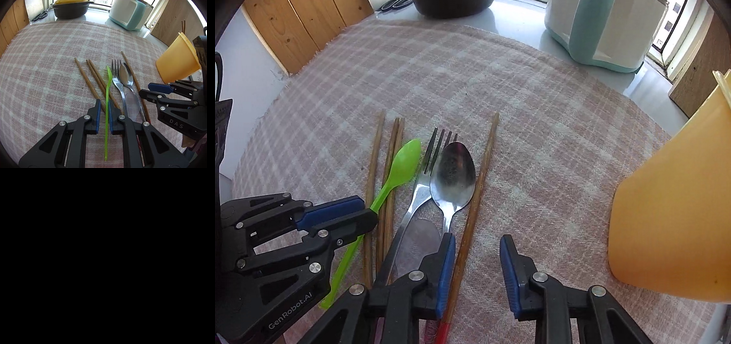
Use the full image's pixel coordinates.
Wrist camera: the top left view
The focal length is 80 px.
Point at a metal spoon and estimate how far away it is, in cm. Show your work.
Pixel: (126, 76)
Edges: (122, 62), (128, 88)
Span in pixels = √((128 − 122)² + (88 − 62)²) = 27 px
Physical span ≈ 5.3 cm
Depth = focal length × physical span / span in pixels = 80 × 5.3 / 27 = 15.7 cm
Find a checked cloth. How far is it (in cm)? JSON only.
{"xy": [51, 58], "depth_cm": 14.3}
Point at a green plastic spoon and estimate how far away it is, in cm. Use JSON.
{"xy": [109, 82], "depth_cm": 14.5}
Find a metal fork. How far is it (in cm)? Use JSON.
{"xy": [117, 80], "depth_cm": 15.5}
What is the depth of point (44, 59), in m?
0.138
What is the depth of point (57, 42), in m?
0.163
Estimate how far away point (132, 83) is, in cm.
15.9
